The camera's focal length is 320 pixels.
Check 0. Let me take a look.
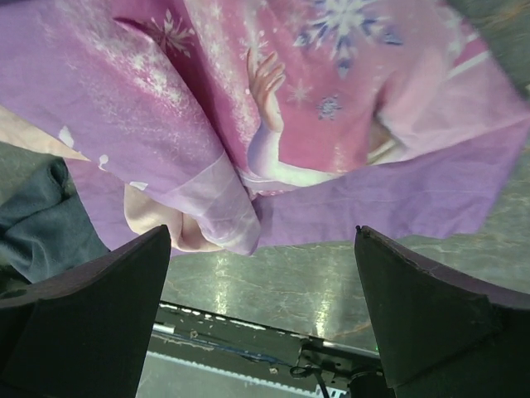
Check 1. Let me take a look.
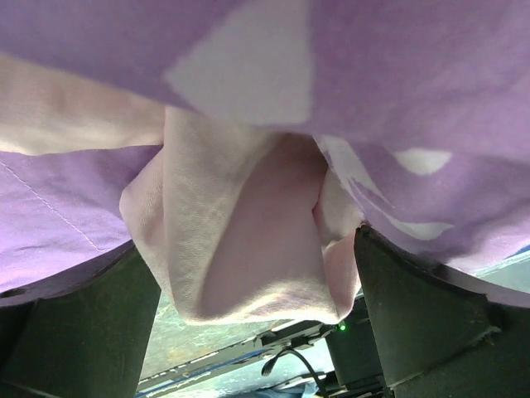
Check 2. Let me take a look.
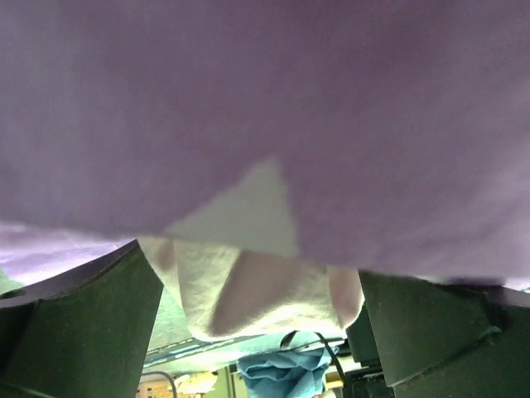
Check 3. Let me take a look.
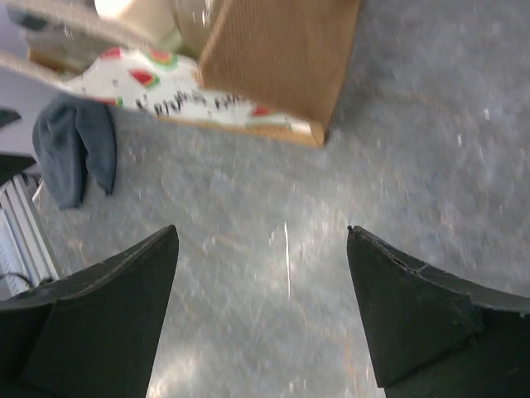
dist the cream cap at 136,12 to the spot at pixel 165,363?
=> 0.352 m
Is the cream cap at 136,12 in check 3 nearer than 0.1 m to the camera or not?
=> No
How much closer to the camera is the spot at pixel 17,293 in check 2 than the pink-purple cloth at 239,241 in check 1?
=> 0.023 m
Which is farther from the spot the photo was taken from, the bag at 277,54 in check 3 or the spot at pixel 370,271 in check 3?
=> The bag at 277,54 in check 3
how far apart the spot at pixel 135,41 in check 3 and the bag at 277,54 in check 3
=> 0.085 m
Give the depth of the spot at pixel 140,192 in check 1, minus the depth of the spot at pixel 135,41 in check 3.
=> -0.081 m
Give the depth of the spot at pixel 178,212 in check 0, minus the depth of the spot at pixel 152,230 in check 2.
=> 0.196 m
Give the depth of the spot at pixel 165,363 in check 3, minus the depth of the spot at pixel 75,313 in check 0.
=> 0.295 m
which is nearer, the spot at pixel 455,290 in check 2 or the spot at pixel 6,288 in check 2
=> The spot at pixel 455,290 in check 2
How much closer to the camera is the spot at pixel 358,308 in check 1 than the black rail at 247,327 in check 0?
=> 0.105 m
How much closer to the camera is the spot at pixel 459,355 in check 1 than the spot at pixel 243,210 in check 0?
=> 0.218 m
